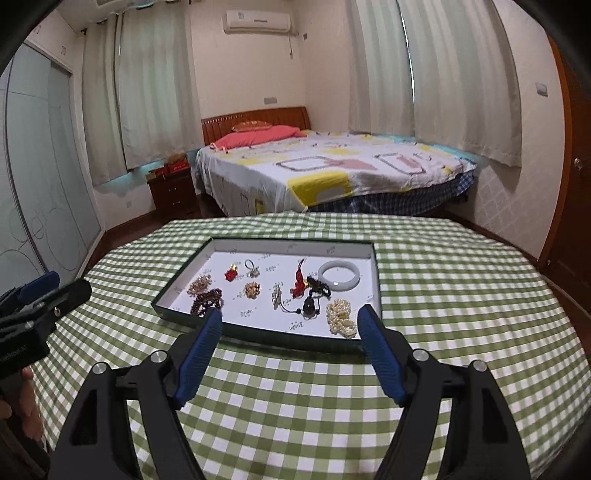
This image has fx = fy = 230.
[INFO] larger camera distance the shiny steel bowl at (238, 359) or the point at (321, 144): shiny steel bowl not visible
